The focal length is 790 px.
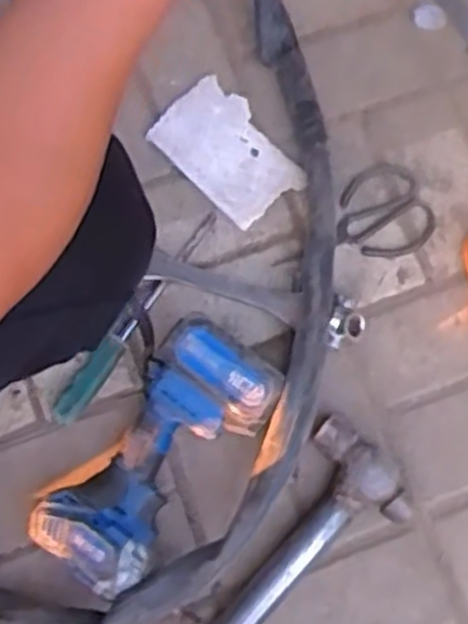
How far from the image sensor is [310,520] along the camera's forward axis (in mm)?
707

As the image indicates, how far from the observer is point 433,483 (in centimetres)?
72.7

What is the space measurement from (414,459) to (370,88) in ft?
1.263

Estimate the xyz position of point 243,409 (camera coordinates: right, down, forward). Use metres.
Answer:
(0.009, 0.083, 0.677)

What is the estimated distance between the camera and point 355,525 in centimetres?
71.7

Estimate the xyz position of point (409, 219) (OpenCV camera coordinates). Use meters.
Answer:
(0.176, -0.093, 0.777)

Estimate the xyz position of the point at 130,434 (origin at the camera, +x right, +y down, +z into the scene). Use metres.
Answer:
(-0.090, 0.107, 0.702)

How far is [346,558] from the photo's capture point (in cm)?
70.9

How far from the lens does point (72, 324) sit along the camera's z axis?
459mm

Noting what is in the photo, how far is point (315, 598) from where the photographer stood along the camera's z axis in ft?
2.311

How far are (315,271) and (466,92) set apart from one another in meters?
0.267

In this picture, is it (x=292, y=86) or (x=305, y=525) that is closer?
(x=305, y=525)

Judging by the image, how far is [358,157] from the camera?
0.802m

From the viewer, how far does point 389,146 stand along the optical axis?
31.75 inches

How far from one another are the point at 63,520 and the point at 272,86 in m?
0.472

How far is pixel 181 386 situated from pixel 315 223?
204 mm

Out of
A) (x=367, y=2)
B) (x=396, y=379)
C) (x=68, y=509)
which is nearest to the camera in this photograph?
(x=68, y=509)

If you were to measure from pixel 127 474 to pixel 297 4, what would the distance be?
1.713 feet

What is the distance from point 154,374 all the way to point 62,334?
24.6 cm

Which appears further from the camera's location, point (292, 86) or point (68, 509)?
point (292, 86)

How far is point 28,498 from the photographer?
0.739m

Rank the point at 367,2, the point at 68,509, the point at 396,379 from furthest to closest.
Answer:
the point at 367,2
the point at 396,379
the point at 68,509

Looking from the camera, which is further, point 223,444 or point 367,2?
point 367,2
